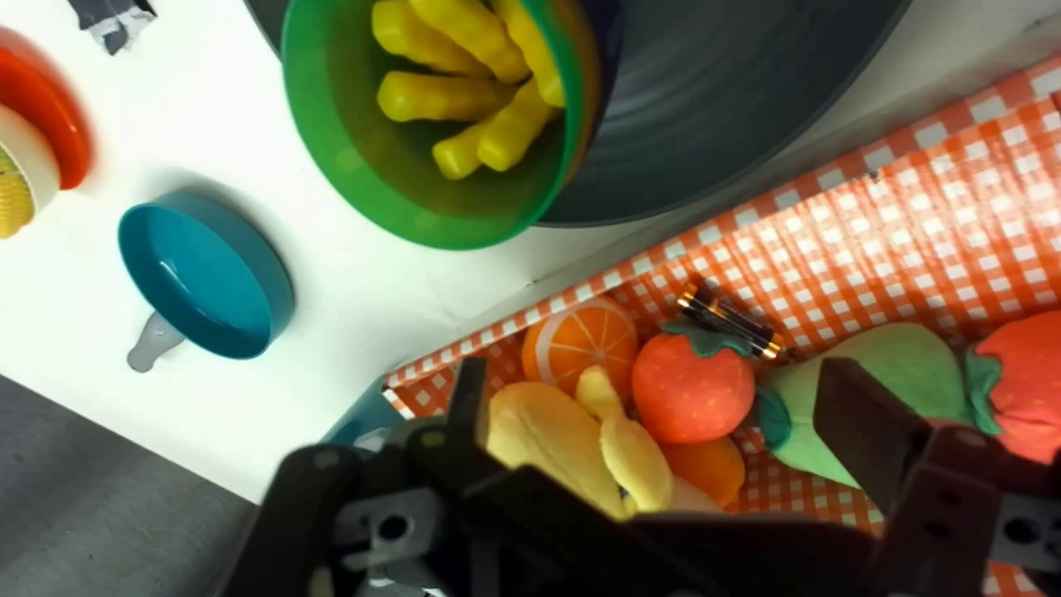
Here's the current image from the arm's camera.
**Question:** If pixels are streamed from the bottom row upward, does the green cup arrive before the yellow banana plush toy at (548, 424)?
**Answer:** no

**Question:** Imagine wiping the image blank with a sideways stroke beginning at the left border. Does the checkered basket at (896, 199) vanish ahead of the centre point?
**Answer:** no

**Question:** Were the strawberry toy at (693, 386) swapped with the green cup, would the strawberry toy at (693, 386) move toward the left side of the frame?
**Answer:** yes

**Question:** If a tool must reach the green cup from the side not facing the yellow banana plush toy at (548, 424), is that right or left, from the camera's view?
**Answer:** left

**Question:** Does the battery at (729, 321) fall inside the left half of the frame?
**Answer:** no

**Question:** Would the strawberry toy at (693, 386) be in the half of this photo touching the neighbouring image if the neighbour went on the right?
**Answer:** yes

